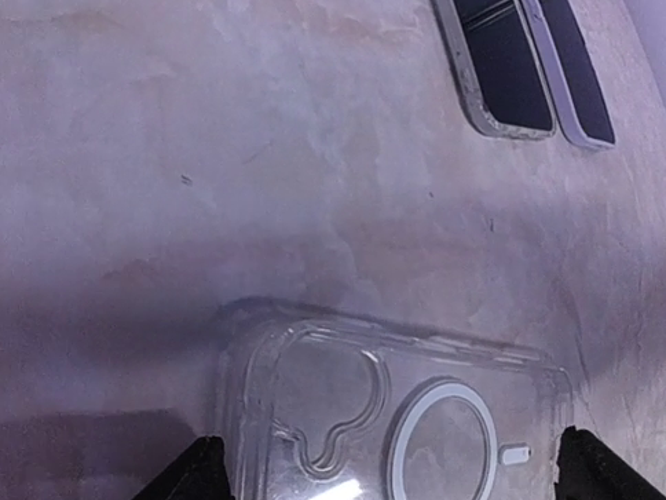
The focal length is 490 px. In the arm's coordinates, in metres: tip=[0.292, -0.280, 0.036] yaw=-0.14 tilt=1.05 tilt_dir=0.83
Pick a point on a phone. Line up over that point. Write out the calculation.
Phone: at (575, 92)
Where the gripper would land: (309, 448)
Error right in the image: about 0.178 m
Error up in the image: about 0.184 m
Image right, in the arm's axes = (cos(yaw), sin(yaw)) = (cos(-0.14), sin(-0.14)) = (0.990, -0.140)
Image up, in the arm's axes = (-sin(yaw), cos(yaw)) = (0.140, 0.990)
Move = error right * image right + error up * image up = 0.178 * (0.990, -0.140) + 0.184 * (0.140, 0.990) = (0.202, 0.157) m
Goal = tip + move = (0.292, -0.280) + (0.202, 0.157) = (0.494, -0.123) m
Distance to move = sqrt(0.202^2 + 0.157^2) = 0.256 m
Lined up to begin with (within 0.02 m)? 0.256 >= 0.02, so no
